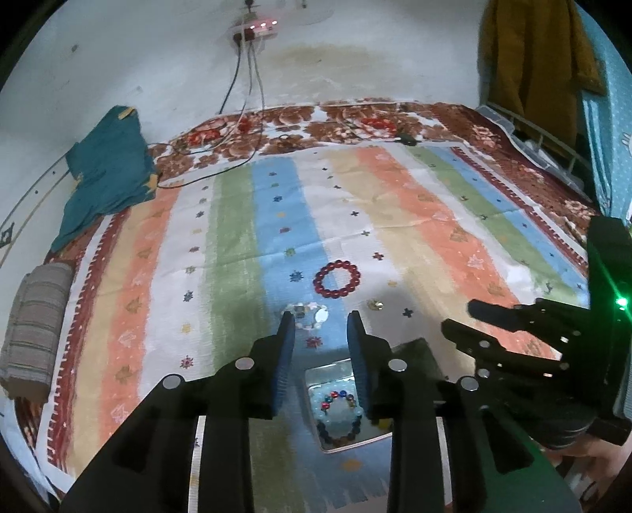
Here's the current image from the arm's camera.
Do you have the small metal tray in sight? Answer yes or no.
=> Yes
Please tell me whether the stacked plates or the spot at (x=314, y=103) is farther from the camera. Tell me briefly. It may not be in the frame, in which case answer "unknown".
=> unknown
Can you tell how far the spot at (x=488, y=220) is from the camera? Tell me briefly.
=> Along the camera's viewing axis, the spot at (x=488, y=220) is 48.3 cm out.
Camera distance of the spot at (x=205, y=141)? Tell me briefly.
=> The camera sees the spot at (x=205, y=141) at a depth of 77.5 cm.
